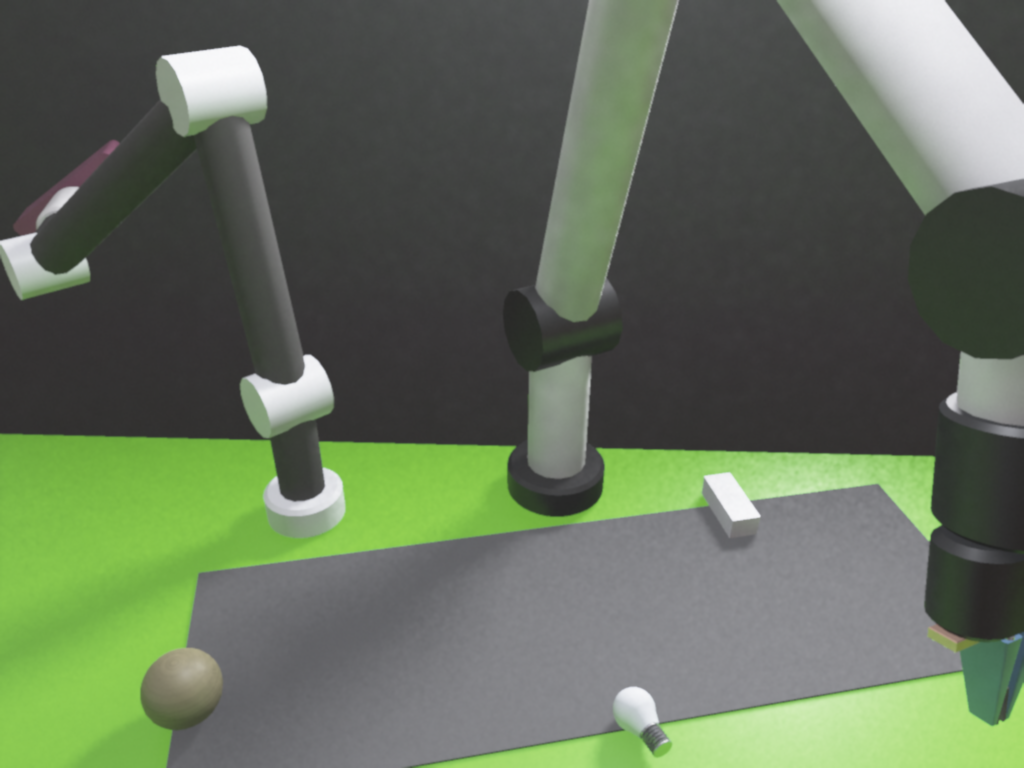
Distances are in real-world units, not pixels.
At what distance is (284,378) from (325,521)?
0.15 m

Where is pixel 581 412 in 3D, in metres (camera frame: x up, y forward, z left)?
(-0.027, 0.781, -0.065)

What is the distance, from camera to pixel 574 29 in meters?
0.94

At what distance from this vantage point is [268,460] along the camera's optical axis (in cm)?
89.2

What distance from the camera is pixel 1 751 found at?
1.979 ft

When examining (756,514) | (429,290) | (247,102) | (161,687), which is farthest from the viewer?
(429,290)

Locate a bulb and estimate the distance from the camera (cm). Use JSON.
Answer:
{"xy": [641, 719], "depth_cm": 59.6}

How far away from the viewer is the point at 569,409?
0.77 metres

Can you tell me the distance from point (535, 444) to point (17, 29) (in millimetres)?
767

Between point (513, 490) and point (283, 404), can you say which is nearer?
point (283, 404)

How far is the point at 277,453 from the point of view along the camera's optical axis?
756mm

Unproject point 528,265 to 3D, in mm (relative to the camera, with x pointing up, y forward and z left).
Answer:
(155, 1094, -22)

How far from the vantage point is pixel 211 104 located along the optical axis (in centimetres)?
61.2

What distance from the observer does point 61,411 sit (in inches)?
49.17

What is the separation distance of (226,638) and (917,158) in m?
0.61

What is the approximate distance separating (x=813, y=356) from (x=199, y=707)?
88.9 centimetres

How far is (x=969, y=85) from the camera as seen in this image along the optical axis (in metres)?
0.36

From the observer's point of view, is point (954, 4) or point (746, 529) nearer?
point (746, 529)
